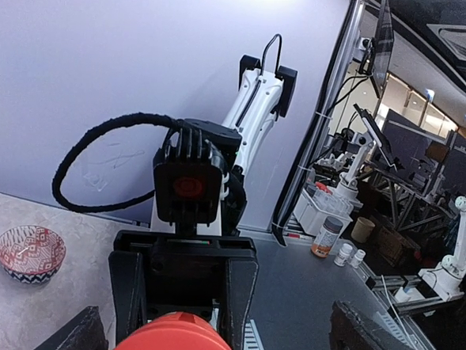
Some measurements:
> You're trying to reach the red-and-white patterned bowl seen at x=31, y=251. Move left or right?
left
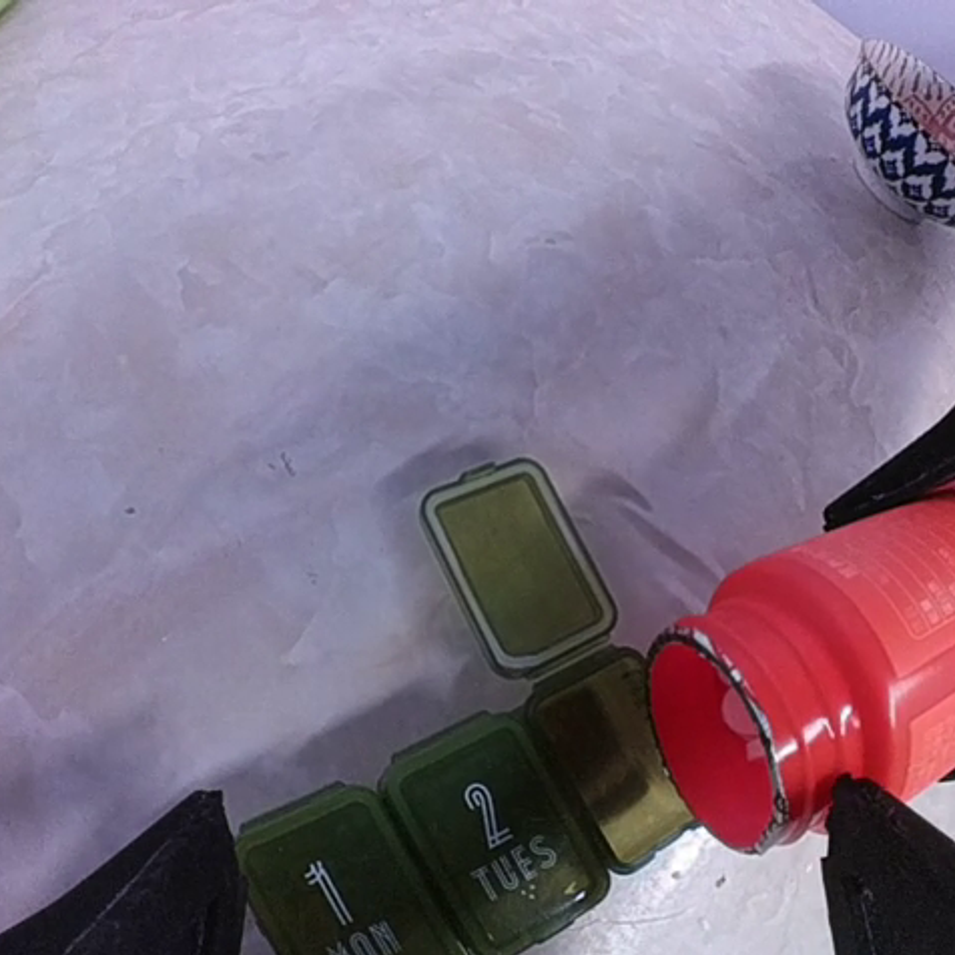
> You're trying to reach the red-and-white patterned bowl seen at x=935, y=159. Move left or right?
right
